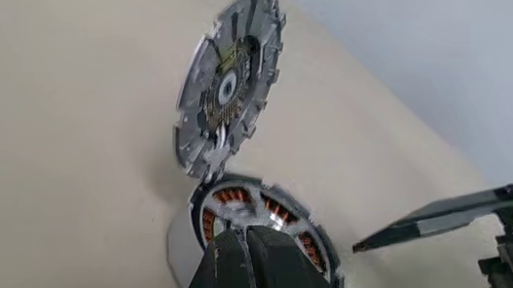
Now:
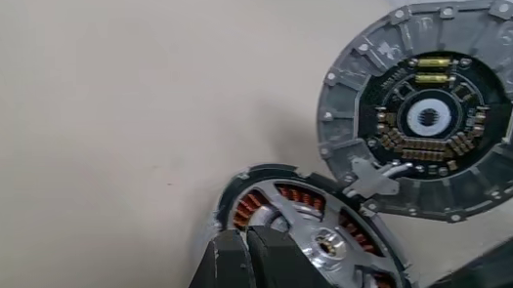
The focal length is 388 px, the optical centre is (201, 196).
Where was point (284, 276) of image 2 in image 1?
on the gripper
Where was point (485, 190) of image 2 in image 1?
moved
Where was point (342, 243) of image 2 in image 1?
hidden
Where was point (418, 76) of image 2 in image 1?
moved
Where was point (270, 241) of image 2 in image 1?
on the gripper
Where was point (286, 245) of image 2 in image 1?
on the gripper
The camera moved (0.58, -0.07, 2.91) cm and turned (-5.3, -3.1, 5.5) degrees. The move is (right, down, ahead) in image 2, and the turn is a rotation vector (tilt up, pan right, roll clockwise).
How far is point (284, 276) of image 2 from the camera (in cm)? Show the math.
Same point in image 1: it moves with the camera, so can't triangulate
Depth by eye ~ 7.3 cm
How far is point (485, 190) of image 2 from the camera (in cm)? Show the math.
Same point in image 1: it moved, so can't triangulate
Depth by eye ~ 14.2 cm
